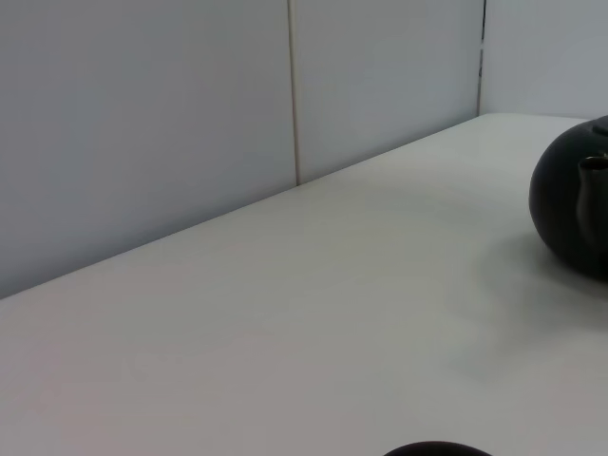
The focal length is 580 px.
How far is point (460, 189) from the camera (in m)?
0.540
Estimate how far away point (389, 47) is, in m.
0.655
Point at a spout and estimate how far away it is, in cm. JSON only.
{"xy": [592, 208], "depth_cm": 29.5}
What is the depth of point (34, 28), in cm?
36.4
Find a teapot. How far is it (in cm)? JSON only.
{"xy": [568, 185], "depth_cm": 33.9}
